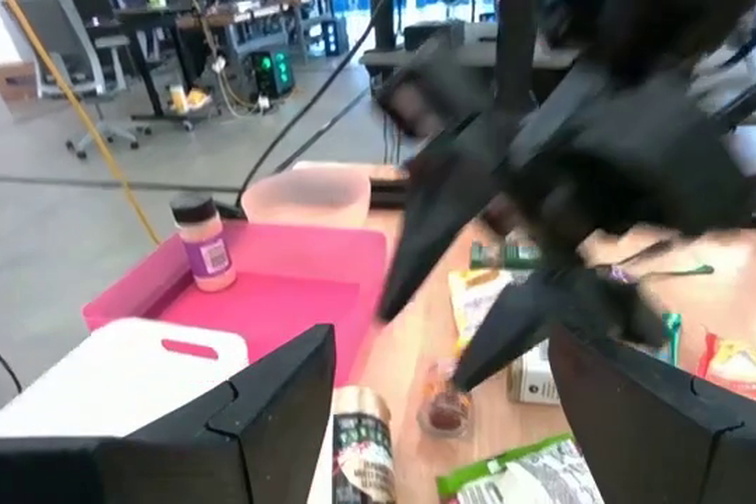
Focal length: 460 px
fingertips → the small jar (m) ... 0.210
